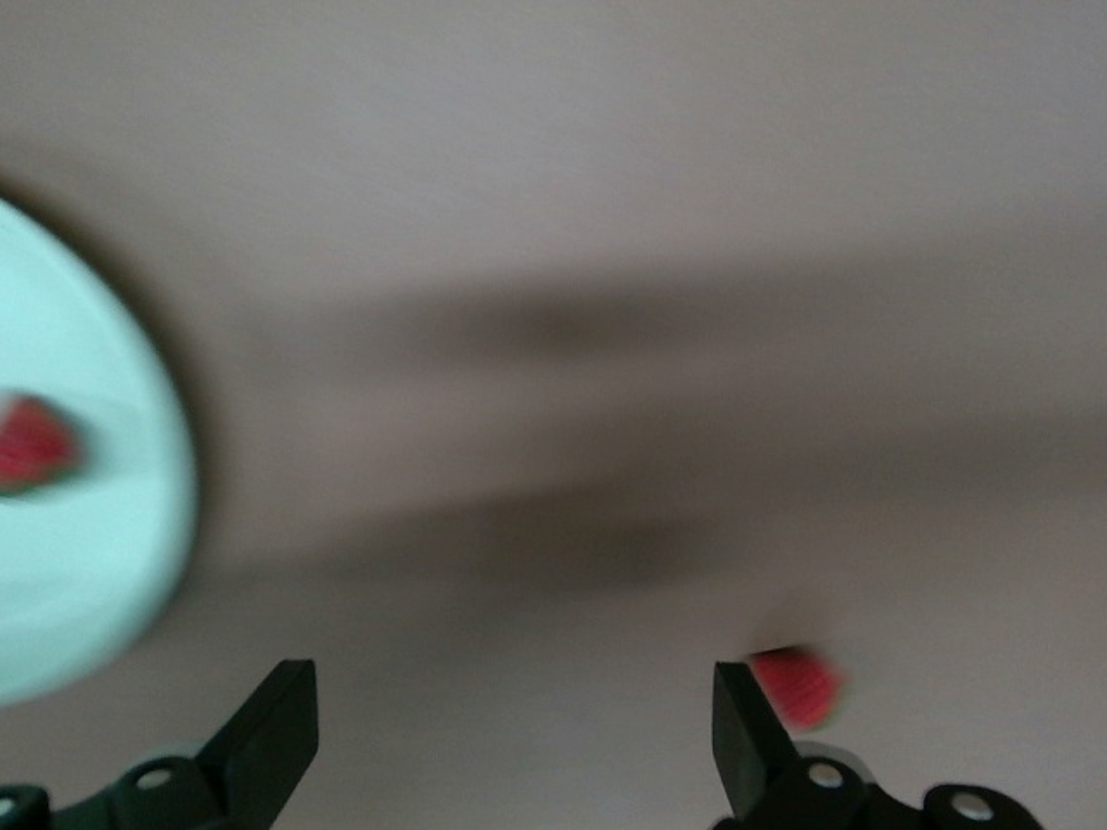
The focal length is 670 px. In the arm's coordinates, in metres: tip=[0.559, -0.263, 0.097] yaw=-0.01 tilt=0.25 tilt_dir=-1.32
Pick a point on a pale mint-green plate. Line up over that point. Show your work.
Pale mint-green plate: at (94, 543)
Going straight down, the gripper lands at: (513, 496)
Gap right in the picture ≈ -0.155 m
Gap up in the picture ≈ -0.006 m
Picture right, in the arm's axes = (cos(yaw), sin(yaw)) = (cos(-0.01), sin(-0.01)) = (1.000, -0.010)
Picture up, in the arm's axes = (-sin(yaw), cos(yaw)) = (0.010, 1.000)
Move = gap right × picture right + gap up × picture up = -0.155 × (1.000, -0.010) + (-0.006) × (0.010, 1.000) = (-0.155, -0.004) m
New position = tip + move = (0.559, -0.263) + (-0.155, -0.004) = (0.404, -0.267) m
Length of the move = √((-0.155)² + (-0.004)²) = 0.155 m
Lined up to begin with (within 0.02 m)? 0.155 ≥ 0.02, so no
